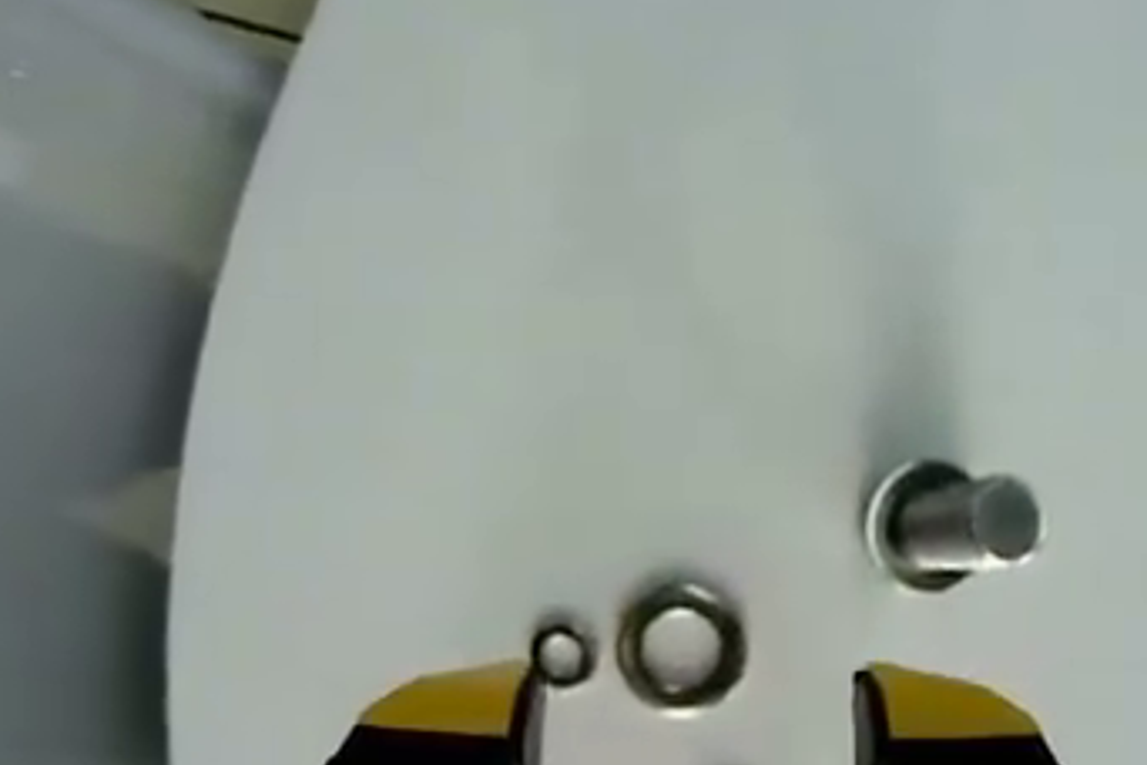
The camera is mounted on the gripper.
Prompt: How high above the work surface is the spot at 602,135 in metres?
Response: 0.000

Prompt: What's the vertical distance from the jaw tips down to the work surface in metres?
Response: 0.061

